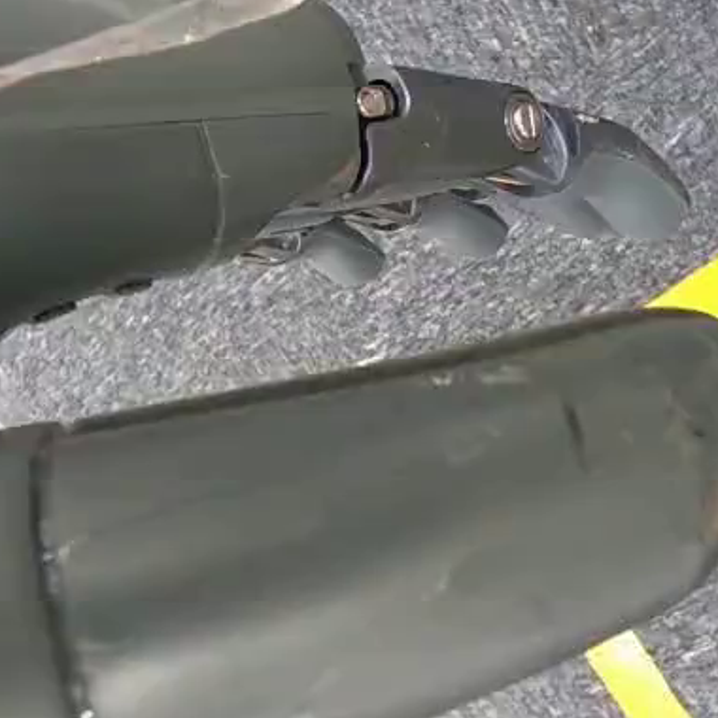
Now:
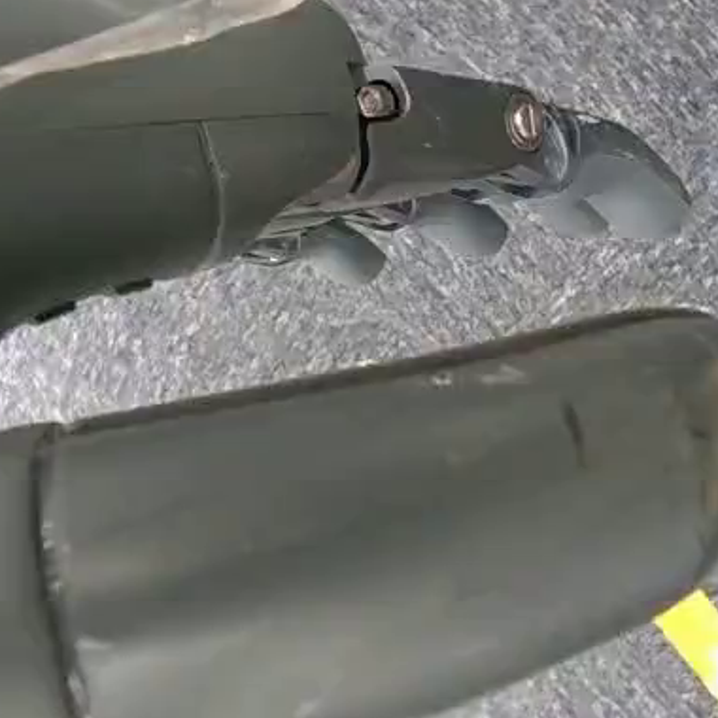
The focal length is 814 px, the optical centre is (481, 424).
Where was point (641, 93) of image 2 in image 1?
[549, 14]
